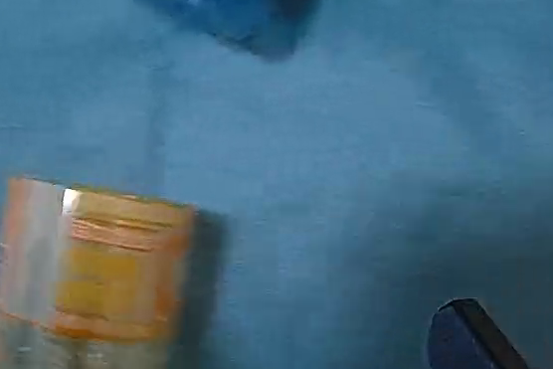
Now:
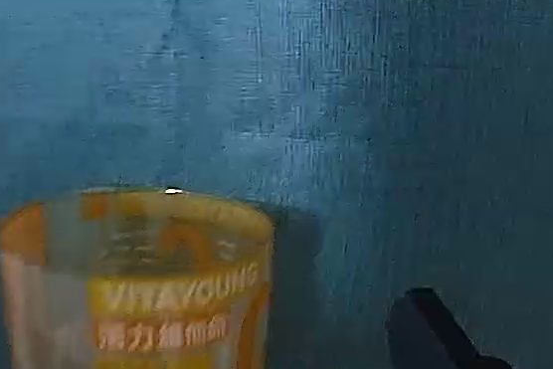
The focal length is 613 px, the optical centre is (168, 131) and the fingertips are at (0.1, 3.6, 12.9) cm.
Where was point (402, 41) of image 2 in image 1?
[299, 108]
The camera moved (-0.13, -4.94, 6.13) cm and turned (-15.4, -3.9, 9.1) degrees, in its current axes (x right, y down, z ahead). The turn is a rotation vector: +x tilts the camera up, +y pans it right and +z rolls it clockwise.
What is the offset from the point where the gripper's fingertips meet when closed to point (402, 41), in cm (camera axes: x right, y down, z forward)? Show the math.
Same point in image 1: (299, 108)
Lens distortion: noticeable, but triangulation still works here
Without the rotation = (299, 108) rotated by (15.4, 3.9, -9.1) degrees = (332, -90)
Shift in y = -90 − 41 = -131 px
Pixels from centre = -90 − 131 = -221 px
Depth = (focal length × move down − pixels from centre × move ahead) / shift = (613 × (-4.94) − (-221) × 6.13) / (-131) = (-3028.22 − (-1354.73)) / (-131) = -1673.49 / (-131) = 12.8 cm
Right of the camera ≈ 5.2 cm
Down from the camera ≈ -2.0 cm
From the fingertips = (right, down, depth) − fingertips = (5.2, -2.0, 12.8) − (0.1, 3.6, 12.9) = (5.1, -5.6, -0.1) cm
Between the fingers? no
